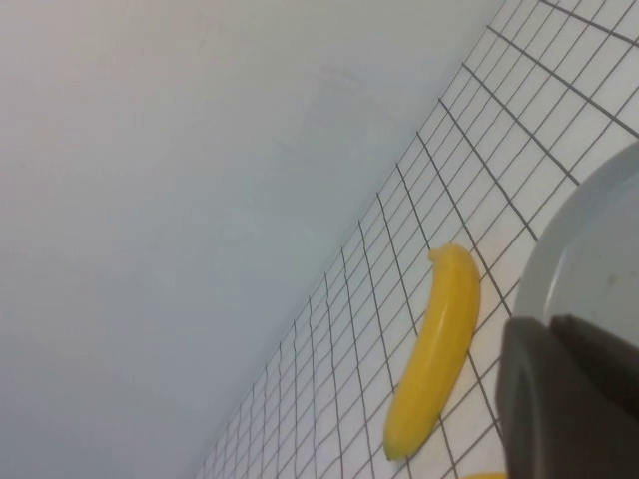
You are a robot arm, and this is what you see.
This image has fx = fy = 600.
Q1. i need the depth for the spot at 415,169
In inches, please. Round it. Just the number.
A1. 28

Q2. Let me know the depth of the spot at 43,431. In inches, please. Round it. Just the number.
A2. 39

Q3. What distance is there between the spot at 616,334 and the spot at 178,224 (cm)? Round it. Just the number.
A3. 58

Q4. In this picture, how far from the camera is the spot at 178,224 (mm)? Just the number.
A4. 798

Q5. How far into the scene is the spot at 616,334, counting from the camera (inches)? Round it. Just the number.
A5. 13

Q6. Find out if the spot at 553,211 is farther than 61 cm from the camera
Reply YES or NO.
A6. NO.

